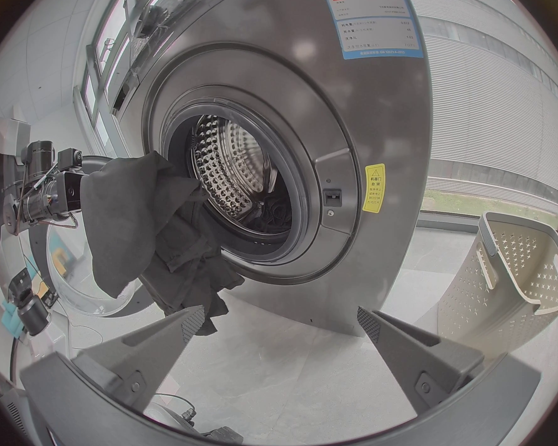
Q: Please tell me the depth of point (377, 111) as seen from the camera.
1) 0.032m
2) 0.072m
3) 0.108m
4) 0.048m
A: 3)
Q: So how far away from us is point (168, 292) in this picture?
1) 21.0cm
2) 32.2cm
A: 1)
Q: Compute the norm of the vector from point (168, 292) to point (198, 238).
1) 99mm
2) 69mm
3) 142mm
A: 1)
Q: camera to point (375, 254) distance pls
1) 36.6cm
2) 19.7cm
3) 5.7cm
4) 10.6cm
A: 2)
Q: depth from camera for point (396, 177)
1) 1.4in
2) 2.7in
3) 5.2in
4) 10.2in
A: 3)
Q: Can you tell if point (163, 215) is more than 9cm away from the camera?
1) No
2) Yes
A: 2)
